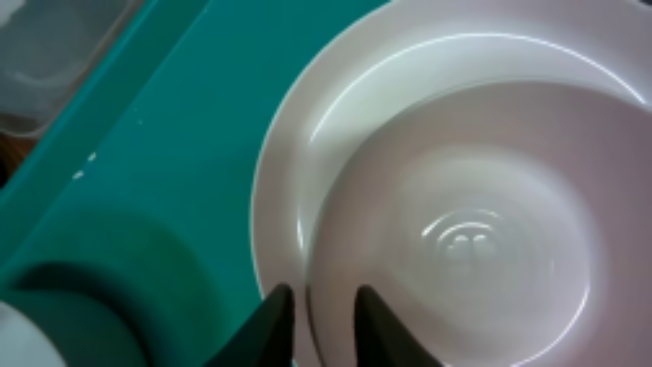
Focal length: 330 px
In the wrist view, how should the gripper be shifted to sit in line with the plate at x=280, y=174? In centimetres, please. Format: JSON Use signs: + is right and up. {"right_cm": -1.8, "up_cm": 1.6}
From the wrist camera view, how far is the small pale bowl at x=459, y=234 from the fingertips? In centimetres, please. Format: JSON {"result_cm": 6.7}
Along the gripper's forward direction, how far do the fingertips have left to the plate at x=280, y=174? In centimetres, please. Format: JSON {"result_cm": 5.5}
